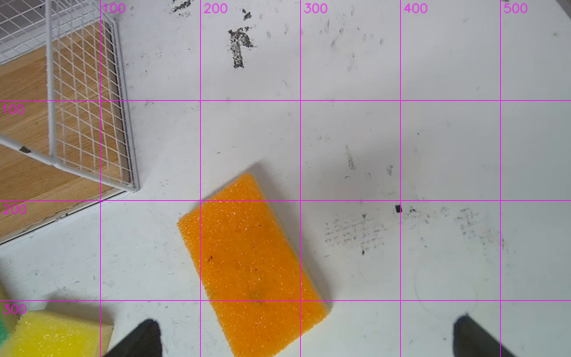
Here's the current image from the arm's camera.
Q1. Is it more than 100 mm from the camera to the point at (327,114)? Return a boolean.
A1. True

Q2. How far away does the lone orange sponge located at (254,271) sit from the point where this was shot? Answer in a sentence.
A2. Its depth is about 220 mm.

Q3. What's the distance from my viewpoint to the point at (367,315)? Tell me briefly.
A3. 212 mm, roughly.

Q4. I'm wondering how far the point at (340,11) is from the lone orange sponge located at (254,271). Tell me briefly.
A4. ~241 mm

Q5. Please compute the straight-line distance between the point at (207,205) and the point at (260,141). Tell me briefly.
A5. Somewhere around 69 mm.

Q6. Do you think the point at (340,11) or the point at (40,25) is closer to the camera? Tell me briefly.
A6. the point at (340,11)

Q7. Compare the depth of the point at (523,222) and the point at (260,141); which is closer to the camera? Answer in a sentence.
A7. The point at (523,222) is nearer the lens.

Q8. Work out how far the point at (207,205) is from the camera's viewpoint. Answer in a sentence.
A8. Its depth is about 241 mm.

